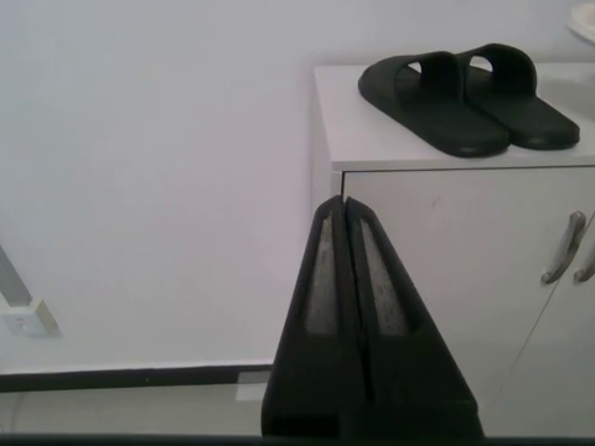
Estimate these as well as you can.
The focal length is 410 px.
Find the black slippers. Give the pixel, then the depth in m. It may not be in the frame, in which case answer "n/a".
<469, 100>, 0.353 meters

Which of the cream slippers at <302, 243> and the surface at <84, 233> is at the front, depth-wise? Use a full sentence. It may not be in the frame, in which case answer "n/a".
n/a

